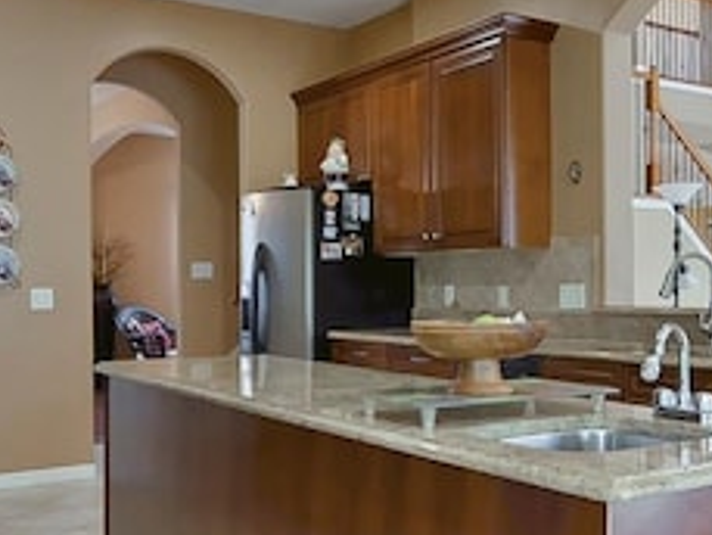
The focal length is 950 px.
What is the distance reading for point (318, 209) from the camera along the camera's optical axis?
561 cm

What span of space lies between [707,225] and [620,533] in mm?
6179

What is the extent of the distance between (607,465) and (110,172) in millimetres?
11109

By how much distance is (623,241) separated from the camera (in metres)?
4.68

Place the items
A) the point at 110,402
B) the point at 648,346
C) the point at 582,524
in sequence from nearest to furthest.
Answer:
the point at 582,524, the point at 110,402, the point at 648,346

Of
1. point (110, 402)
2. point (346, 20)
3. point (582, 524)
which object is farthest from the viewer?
point (346, 20)

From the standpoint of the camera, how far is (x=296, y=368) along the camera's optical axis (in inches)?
126

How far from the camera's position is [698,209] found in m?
7.15

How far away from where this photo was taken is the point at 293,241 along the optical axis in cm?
567

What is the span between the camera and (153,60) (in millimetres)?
7147

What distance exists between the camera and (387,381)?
2.78 m

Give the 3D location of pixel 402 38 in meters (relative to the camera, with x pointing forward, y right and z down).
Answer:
(6.34, 0.32, -1.52)

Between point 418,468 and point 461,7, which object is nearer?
point 418,468

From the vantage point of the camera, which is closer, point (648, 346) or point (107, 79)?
point (648, 346)

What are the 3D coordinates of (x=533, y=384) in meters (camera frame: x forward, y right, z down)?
(2.64, 0.50, 0.33)

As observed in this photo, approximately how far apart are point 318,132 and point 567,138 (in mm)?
1997

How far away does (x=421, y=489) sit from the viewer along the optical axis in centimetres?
186

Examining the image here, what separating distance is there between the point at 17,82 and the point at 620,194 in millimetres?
3481

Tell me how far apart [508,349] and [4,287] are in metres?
4.05

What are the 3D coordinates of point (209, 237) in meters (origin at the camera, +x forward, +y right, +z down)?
(7.28, -1.09, -0.22)

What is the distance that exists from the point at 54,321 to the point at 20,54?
1571mm

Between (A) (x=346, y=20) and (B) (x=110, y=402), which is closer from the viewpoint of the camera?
(B) (x=110, y=402)

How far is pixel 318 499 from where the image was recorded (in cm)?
219
